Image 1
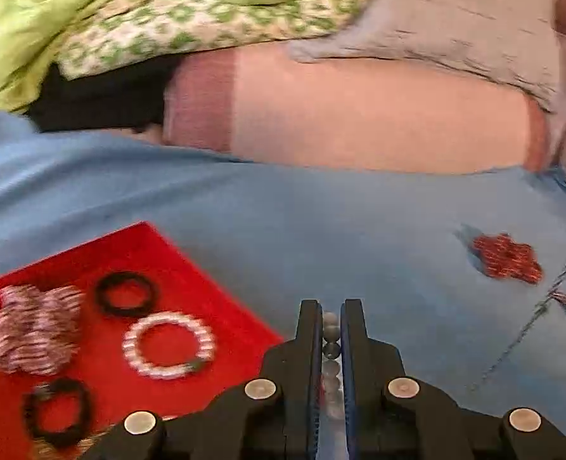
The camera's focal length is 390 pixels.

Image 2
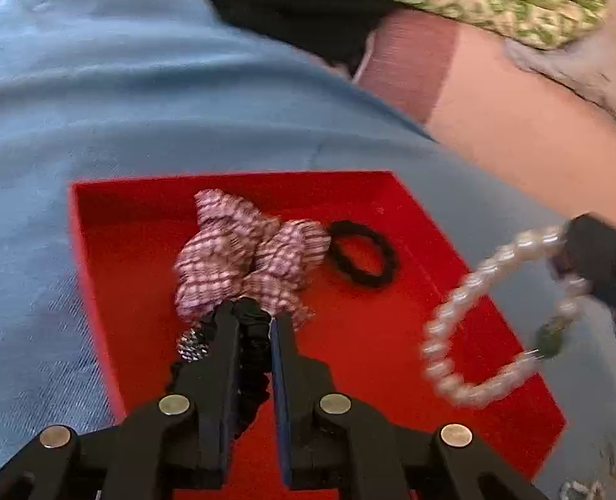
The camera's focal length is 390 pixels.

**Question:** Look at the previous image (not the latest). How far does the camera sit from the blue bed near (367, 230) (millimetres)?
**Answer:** It's about 487 millimeters away.

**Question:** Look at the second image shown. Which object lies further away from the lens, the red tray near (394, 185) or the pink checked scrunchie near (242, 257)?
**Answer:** The red tray is more distant.

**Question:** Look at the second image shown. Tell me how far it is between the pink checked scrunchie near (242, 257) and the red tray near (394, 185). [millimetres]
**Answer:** Estimated: 163 millimeters.

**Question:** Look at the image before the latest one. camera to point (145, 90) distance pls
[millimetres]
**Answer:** About 584 millimeters from the camera.

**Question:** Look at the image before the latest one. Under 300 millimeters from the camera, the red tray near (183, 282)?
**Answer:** nope

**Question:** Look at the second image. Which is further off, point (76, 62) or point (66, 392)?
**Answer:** Point (76, 62) is further away.

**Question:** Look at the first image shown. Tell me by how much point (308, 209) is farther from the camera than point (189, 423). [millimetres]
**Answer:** 433 millimeters more distance.

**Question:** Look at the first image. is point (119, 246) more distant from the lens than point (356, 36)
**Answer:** nope

